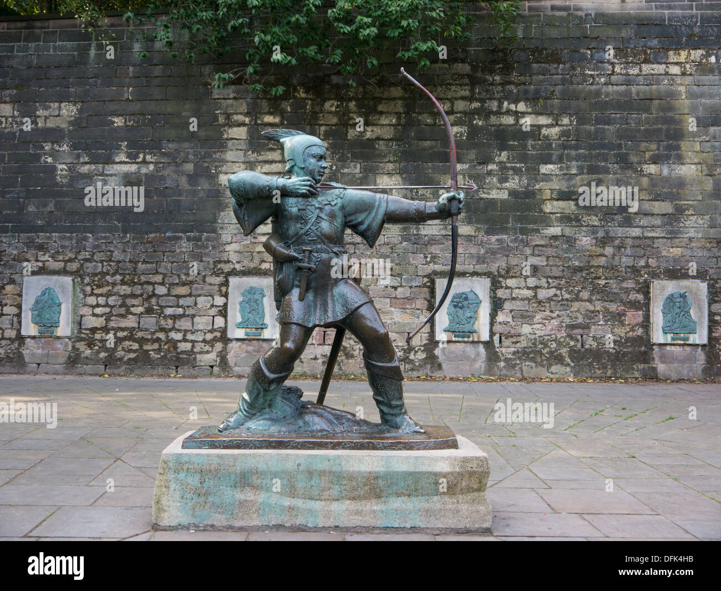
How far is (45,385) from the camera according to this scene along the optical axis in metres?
7.42

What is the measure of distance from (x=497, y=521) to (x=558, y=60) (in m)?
7.33

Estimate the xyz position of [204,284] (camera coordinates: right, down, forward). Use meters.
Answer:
(-2.27, -0.16, 8.50)

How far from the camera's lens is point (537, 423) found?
18.0 feet

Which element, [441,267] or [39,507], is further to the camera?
[441,267]

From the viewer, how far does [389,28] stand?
25.2 feet

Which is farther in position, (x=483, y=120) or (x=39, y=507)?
(x=483, y=120)

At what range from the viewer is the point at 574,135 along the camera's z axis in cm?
838

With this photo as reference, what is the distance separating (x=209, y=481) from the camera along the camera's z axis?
2.88 metres

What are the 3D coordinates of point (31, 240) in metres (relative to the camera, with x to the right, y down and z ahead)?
(-4.85, -0.82, 8.62)

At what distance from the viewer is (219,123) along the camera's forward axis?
28.0ft

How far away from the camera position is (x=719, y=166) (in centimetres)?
835

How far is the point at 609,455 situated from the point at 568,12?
669 cm

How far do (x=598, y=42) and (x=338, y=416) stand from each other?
7579 mm

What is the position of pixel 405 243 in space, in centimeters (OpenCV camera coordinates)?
(65, -75, 845)

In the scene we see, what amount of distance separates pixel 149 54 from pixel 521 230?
5991 mm

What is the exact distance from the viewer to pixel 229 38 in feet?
27.7

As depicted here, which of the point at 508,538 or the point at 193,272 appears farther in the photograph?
the point at 193,272

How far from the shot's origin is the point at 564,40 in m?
8.39

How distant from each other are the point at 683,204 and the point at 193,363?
7400mm

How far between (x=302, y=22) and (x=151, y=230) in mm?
3610
